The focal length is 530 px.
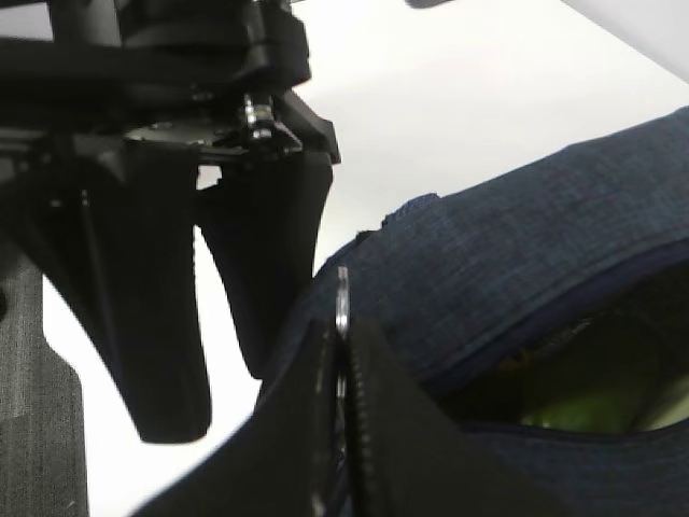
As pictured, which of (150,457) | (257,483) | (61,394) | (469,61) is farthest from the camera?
(61,394)

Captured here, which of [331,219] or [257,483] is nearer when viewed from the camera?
[257,483]

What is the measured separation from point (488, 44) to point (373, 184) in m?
0.255

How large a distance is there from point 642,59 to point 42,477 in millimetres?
1307

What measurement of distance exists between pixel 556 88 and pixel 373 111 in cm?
18.6

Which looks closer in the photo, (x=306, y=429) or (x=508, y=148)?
(x=306, y=429)

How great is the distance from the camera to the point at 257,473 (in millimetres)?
64

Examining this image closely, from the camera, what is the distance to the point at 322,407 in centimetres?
8.0

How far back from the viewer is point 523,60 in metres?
0.576

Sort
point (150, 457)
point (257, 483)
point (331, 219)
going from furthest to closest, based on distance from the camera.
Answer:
point (331, 219) > point (150, 457) > point (257, 483)

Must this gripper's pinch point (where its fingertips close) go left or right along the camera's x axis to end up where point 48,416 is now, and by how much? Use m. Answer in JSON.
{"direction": "left", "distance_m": 0.677}

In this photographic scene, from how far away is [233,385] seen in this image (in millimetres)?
356

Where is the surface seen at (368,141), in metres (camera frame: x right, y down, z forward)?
(0.021, -0.095, 0.514)

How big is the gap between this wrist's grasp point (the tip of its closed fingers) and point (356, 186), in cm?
36.0

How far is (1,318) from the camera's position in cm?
140.5

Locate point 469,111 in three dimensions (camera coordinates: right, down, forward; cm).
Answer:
(12.3, -12.7, 52.9)

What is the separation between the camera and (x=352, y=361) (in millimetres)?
96

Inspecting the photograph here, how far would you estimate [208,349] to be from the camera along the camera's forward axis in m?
0.376

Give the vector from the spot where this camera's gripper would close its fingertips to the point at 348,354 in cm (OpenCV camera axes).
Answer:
(0.1, -0.4, -2.2)

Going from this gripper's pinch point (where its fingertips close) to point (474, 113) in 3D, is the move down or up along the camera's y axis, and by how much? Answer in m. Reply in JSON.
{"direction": "up", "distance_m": 0.150}

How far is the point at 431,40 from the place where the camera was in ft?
2.044

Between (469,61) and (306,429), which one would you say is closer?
(306,429)

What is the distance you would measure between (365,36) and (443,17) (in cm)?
9.9

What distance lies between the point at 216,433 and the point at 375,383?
11.10 inches

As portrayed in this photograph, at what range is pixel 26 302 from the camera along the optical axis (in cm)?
143.1

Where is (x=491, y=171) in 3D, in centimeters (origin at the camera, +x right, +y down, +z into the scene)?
(12.9, -6.0, 47.1)
